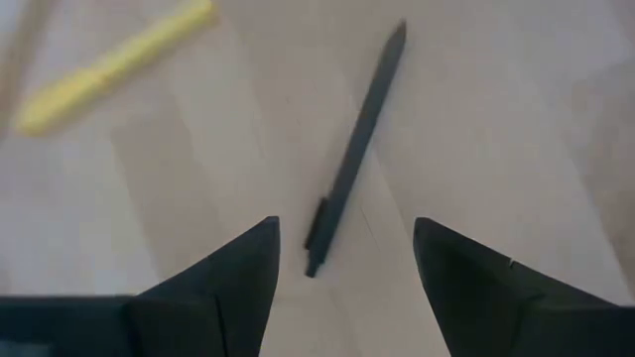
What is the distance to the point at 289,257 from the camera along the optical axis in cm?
17.7

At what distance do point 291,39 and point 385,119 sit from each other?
0.227ft

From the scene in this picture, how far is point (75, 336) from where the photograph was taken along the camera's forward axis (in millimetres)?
35

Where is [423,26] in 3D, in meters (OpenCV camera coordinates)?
(0.058, -0.081, 0.172)

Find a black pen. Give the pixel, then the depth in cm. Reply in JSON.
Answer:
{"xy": [355, 149], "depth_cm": 17.4}

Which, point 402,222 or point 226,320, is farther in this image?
point 402,222

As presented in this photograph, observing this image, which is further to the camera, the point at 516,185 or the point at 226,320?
the point at 516,185

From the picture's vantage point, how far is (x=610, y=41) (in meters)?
0.162

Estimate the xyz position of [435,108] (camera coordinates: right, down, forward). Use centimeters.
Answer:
(6.4, -3.6, 17.1)

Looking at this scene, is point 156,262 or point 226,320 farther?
point 156,262

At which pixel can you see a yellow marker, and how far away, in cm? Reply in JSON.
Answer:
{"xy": [110, 64], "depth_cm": 18.7}

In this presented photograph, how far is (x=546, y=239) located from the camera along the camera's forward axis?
0.164 meters

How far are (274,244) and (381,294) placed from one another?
0.102 metres

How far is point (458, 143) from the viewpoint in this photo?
169mm

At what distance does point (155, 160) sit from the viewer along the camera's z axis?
186 millimetres

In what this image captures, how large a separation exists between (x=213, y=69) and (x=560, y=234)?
8.14 inches

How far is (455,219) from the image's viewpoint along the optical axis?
169 mm

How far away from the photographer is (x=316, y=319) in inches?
6.91
